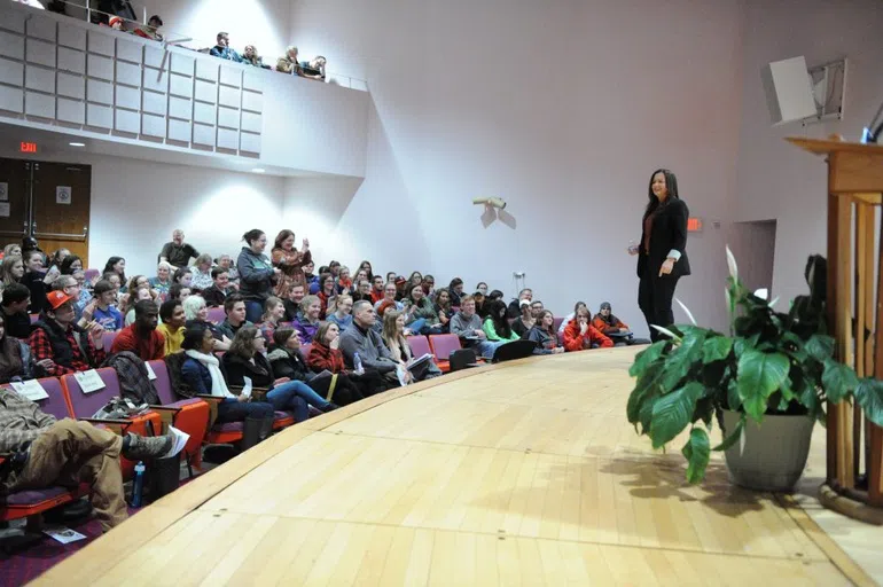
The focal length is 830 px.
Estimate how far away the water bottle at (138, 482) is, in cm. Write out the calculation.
Edge pixels: (140, 461), (136, 508)
Actual size ≈ 22.0 cm
Size in pixels = √((140 − 136)² + (508 − 461)²) = 47 px
Depth = focal length × actual size ÷ size in pixels = 830 × 22.0 ÷ 47 = 388.5 cm
